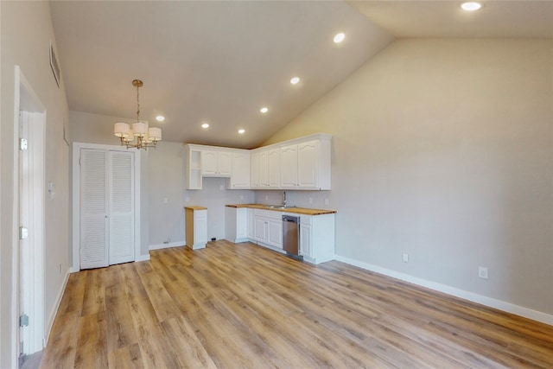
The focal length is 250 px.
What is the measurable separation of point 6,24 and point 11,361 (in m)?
1.89

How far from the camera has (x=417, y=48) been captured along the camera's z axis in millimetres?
3576

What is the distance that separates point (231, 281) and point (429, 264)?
2795 mm

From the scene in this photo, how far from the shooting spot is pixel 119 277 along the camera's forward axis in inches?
155

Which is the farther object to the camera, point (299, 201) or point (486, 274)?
point (299, 201)

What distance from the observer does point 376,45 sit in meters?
3.92

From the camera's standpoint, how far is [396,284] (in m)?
3.59

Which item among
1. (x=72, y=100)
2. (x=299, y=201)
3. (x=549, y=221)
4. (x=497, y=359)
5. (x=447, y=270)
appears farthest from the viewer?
(x=299, y=201)

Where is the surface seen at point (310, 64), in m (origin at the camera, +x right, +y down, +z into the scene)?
(0.55, -1.92, 4.05)

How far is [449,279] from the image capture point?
3.29 m

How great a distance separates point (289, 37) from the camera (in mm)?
3434

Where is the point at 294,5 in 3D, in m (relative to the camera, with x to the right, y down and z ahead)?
(0.21, -2.09, 2.97)

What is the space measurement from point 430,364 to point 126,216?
495 cm

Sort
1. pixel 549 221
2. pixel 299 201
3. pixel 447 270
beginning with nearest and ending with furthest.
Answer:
pixel 549 221
pixel 447 270
pixel 299 201

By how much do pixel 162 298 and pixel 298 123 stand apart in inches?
167

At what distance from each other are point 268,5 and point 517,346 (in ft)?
13.7

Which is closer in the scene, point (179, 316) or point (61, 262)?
point (179, 316)

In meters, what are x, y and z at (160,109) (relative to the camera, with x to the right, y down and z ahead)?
(-2.09, -1.35, 4.57)

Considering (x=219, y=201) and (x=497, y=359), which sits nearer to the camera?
(x=497, y=359)

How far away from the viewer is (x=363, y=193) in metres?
4.29

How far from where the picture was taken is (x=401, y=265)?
3.79 metres

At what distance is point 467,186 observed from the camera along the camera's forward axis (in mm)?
3127

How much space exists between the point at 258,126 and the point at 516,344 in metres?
5.22
